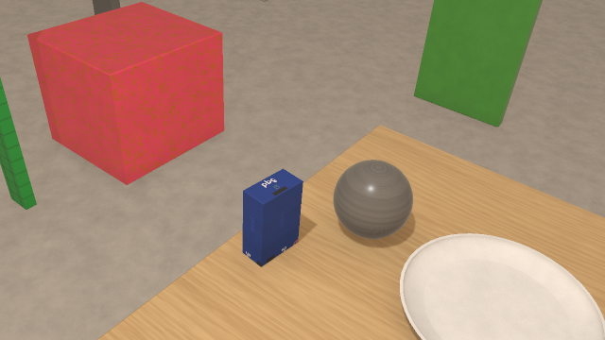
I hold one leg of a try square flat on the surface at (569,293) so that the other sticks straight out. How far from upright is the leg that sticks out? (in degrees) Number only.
25
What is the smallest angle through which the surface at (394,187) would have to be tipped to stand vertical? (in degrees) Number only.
52
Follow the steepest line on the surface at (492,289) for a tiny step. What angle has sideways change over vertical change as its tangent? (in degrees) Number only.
90
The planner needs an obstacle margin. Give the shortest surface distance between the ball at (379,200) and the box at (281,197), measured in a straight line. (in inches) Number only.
1.2
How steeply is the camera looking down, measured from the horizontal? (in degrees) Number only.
36
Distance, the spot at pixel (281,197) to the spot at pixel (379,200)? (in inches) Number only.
3.1
